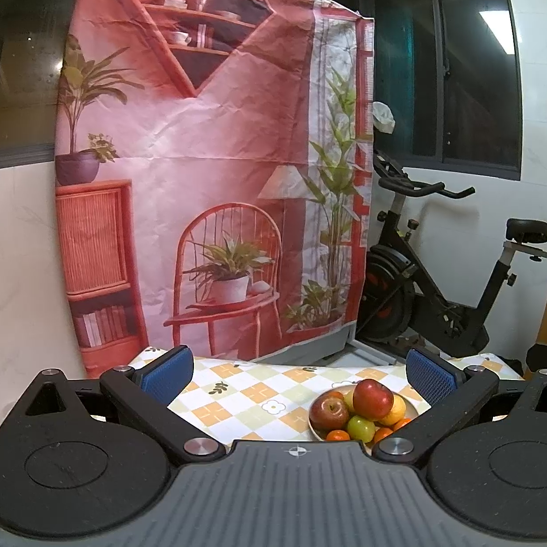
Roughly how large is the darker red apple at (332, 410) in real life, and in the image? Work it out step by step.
True size ≈ 6.4 cm
Opposite edges: (309, 419), (347, 406)
Apparent size = √((347 − 309)² + (419 − 406)²) = 40 px
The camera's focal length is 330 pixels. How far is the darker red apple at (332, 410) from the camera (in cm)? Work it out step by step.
Depth = focal length × true size / apparent size = 330 × 6.4 / 40 = 52.8 cm
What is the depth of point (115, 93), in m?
0.69
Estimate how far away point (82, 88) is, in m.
0.62
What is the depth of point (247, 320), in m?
1.18
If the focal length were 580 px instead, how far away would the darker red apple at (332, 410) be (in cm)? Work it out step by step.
Depth = focal length × true size / apparent size = 580 × 6.4 / 40 = 92.8 cm
